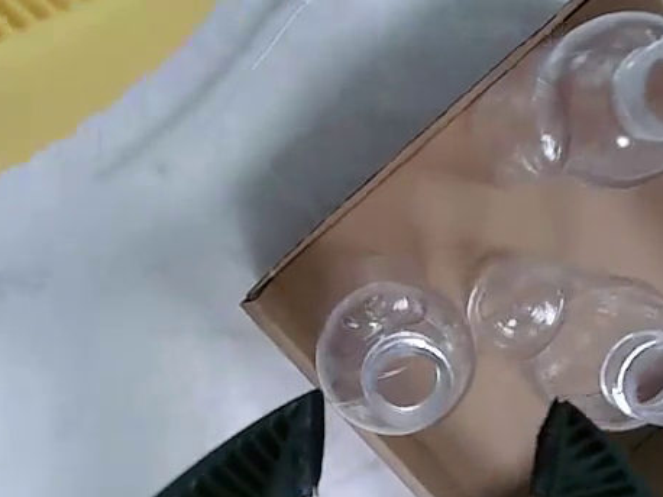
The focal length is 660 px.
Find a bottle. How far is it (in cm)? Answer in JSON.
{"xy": [613, 102], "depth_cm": 14.5}
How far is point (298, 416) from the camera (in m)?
0.131
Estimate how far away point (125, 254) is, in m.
0.248
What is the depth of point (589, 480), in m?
0.106
